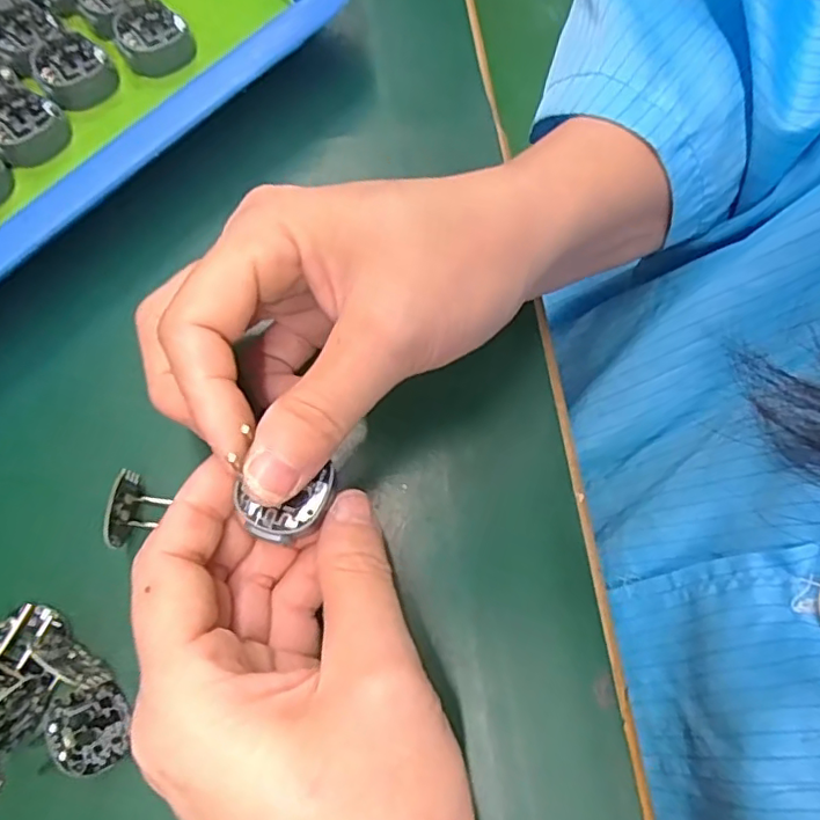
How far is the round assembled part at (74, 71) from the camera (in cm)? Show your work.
Edges: (50, 39), (101, 103)
Actual size ~ 3.2 cm
Apparent size = sqrt((101 - 50)**2 + (103 - 39)**2) = 82 px
Focal length ~ 650 px
Depth = focal length * actual size / apparent size = 650 * 3.2 / 82 = 25.4 cm
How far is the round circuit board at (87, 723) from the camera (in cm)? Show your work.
Edges: (87, 689), (87, 777)
Actual size ~ 2.5 cm
Apparent size = 777 - 689 = 88 px
Depth = focal length * actual size / apparent size = 650 * 2.5 / 88 = 18.5 cm
